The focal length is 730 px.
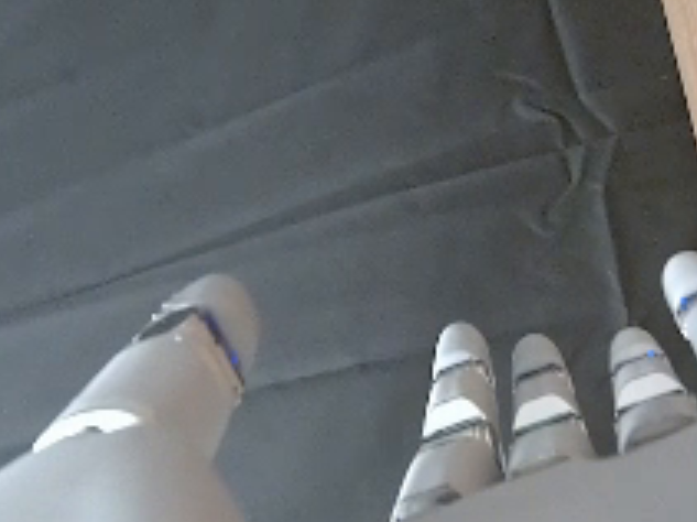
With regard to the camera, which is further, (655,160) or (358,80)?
(358,80)

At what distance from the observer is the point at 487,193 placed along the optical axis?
50.4 centimetres

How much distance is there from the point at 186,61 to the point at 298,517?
0.33 metres

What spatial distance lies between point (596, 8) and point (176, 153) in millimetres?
327

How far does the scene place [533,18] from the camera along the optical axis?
520mm

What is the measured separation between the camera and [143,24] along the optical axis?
624mm

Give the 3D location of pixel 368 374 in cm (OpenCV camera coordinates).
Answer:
(1.6, 7.2, 50.4)

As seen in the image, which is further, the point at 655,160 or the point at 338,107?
the point at 338,107

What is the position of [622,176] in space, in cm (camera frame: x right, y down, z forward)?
(18.7, -5.2, 47.9)

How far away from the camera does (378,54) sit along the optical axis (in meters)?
0.55

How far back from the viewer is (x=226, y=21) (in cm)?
59.9

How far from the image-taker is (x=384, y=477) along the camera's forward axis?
1.600ft

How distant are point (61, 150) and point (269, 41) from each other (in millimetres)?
186

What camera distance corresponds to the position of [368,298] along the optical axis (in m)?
0.51

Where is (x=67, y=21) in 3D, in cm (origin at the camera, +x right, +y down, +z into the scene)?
(-22.5, -18.0, 64.8)

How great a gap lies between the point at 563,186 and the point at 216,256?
0.837 ft

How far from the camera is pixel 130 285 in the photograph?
57.4cm

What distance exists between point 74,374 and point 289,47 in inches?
10.89

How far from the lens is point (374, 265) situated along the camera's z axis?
518mm

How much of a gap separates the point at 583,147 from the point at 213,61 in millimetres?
292
